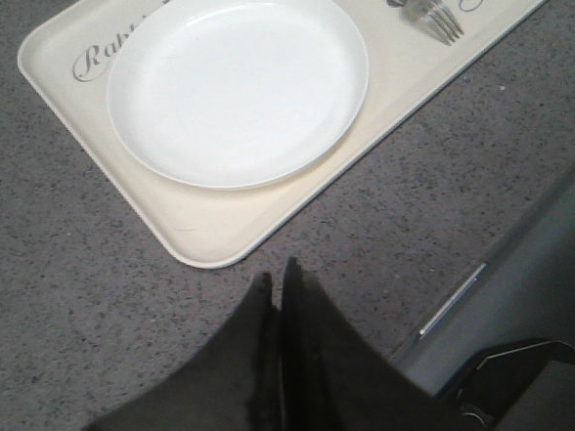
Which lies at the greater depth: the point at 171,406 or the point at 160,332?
the point at 160,332
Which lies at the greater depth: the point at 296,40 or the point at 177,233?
the point at 296,40
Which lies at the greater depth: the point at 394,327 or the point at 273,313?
the point at 394,327
